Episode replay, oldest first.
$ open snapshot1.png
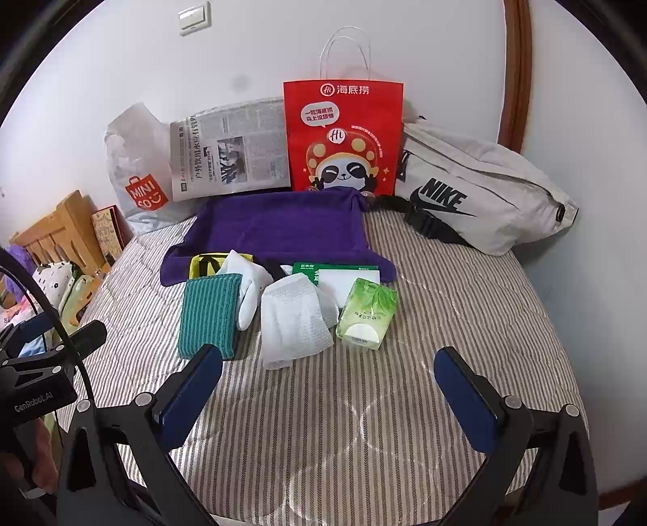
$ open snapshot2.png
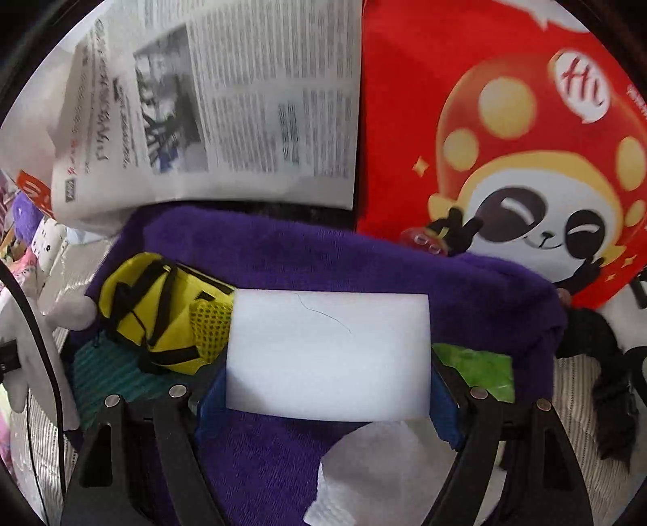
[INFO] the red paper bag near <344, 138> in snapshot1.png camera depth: 438 mm.
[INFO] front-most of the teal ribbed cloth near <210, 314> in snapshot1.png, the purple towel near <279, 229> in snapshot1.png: The teal ribbed cloth.
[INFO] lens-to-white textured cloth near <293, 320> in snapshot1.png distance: 286 mm.
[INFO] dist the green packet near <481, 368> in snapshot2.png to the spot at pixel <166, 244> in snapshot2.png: 230 mm.
